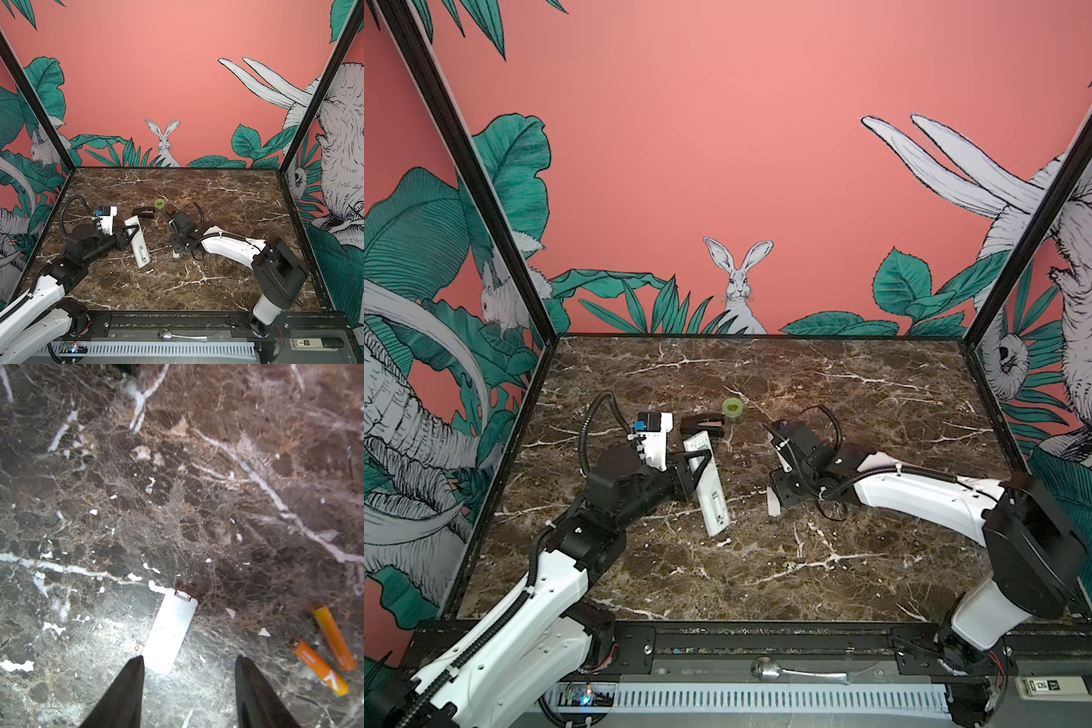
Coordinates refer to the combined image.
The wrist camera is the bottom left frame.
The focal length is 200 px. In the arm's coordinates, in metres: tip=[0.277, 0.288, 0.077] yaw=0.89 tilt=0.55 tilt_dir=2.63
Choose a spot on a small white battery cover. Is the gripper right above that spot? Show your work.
Small white battery cover: at (170, 631)
Spot straight below the gripper: (194, 627)
Error right in the image ~ -0.018 m
Error up in the image ~ 0.000 m
Image right, in the arm's axes = (cos(yaw), sin(yaw)) = (cos(0.89), sin(0.89)) = (0.629, 0.777)
Image up, in the arm's axes = (-sin(yaw), cos(yaw)) = (-0.777, 0.629)
Move = error right * image right + error up * image up = -0.018 * (0.629, 0.777) + 0.000 * (-0.777, 0.629) = (-0.011, -0.014) m
Target = tip + move = (0.277, 0.288) + (-0.011, -0.014) = (0.266, 0.274) m
Length of the move = sqrt((-0.011)**2 + (-0.014)**2) = 0.018 m
Lined up (within 0.02 m)? 0.018 < 0.02, so yes
